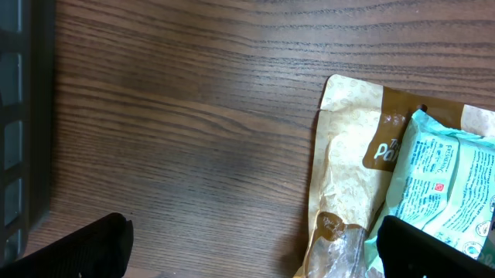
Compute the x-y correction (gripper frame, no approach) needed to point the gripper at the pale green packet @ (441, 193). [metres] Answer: The alignment correction needed for the pale green packet @ (441, 193) in the gripper frame is 0.136 metres right and 0.039 metres down.
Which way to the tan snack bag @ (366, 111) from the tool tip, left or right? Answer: Right, I think.
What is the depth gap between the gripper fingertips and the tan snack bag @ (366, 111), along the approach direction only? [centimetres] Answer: 10.7 centimetres along the approach axis.
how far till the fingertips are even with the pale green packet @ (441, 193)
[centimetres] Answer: Estimated 7.0 centimetres.
